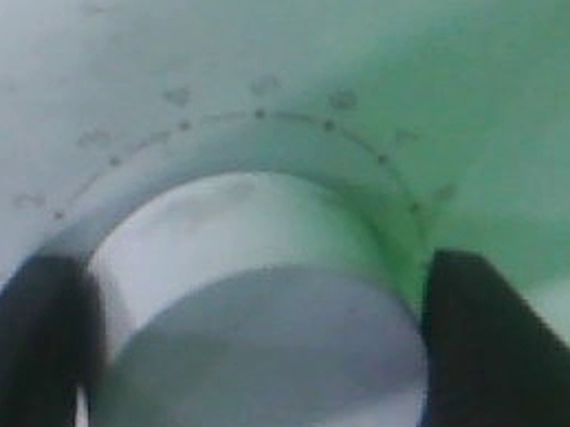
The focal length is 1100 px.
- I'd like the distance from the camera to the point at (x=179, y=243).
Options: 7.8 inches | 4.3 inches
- 4.3 inches
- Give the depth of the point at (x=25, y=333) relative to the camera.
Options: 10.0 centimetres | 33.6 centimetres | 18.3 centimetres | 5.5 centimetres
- 10.0 centimetres
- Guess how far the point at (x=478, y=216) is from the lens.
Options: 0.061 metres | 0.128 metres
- 0.128 metres
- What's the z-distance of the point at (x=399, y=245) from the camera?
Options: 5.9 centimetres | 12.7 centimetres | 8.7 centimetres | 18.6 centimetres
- 12.7 centimetres
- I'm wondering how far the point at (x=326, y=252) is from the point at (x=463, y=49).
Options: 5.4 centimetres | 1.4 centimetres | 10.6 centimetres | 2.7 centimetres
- 2.7 centimetres
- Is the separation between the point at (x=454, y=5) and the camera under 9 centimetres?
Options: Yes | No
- No
